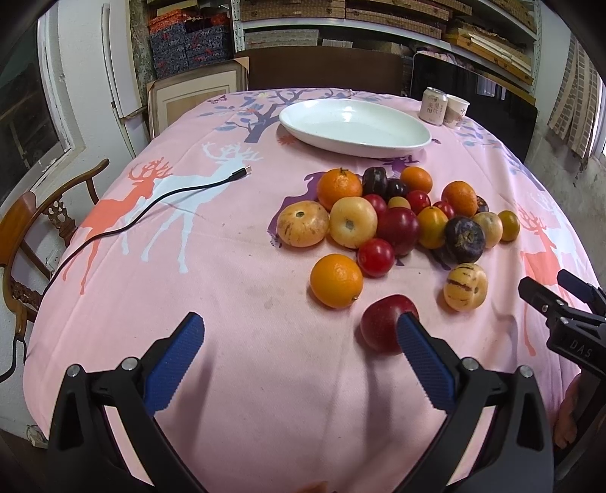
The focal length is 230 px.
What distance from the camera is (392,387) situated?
0.411ft

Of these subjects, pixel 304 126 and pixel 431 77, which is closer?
pixel 304 126

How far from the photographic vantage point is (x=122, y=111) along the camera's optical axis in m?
0.860

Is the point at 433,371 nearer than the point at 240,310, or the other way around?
the point at 433,371

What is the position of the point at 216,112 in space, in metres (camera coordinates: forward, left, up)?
(0.456, 0.196, 0.325)

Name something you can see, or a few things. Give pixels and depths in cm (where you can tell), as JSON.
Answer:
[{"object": "black cable", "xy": [152, 205]}, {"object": "white plate", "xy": [354, 129], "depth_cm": 36.3}, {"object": "dark red plum", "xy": [383, 322], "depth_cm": 12.5}, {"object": "table", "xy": [235, 288], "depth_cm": 17.6}]

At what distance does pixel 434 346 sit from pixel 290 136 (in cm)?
35.9

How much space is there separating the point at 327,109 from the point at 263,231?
342 mm

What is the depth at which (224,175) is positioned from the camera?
27.6 centimetres

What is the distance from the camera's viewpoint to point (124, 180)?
0.268m

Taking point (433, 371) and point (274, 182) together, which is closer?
point (433, 371)

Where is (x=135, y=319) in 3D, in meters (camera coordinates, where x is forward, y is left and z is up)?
(0.153, 0.137, -0.057)

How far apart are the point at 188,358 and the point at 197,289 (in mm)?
93

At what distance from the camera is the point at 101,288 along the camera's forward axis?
167mm

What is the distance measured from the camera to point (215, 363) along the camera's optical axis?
13.7 cm

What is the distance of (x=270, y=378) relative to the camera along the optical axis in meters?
0.132

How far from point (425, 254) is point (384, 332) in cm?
10.9

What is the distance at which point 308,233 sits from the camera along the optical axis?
0.184 m
